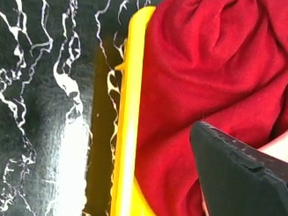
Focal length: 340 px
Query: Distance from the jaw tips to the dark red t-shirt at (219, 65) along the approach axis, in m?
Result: 0.118 m
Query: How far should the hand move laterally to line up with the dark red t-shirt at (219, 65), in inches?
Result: 4.1 in to the right
